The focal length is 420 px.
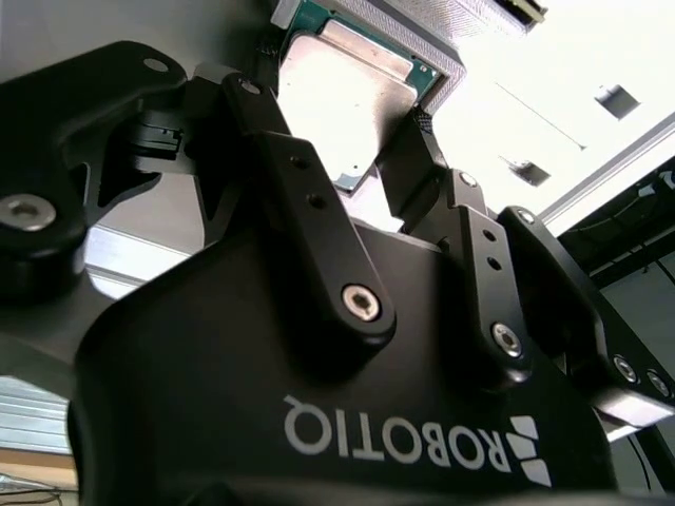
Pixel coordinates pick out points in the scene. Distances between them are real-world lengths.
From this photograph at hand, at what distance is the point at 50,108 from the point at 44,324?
0.043 meters

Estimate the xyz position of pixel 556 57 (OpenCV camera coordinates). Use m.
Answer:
(0.074, -0.065, 0.139)

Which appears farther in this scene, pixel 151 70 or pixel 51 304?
pixel 151 70

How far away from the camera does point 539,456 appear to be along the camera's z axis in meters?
0.074

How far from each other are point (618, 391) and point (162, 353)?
9.2cm

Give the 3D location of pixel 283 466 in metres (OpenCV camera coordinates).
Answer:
(-0.007, 0.029, 0.057)

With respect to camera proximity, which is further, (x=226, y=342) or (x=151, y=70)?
(x=151, y=70)

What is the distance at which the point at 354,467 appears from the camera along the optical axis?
6.1 centimetres

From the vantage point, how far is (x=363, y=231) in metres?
0.095

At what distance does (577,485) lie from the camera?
0.241ft

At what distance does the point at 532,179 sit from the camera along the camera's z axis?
0.585 feet

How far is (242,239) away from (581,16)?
0.128m

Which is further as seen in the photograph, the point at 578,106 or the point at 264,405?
the point at 578,106

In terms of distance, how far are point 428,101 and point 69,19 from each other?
0.120 m

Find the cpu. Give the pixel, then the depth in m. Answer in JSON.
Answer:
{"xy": [344, 94], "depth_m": 0.142}

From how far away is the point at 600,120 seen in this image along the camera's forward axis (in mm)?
156

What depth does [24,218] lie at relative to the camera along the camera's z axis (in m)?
0.061

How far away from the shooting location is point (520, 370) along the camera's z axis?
7.6 centimetres
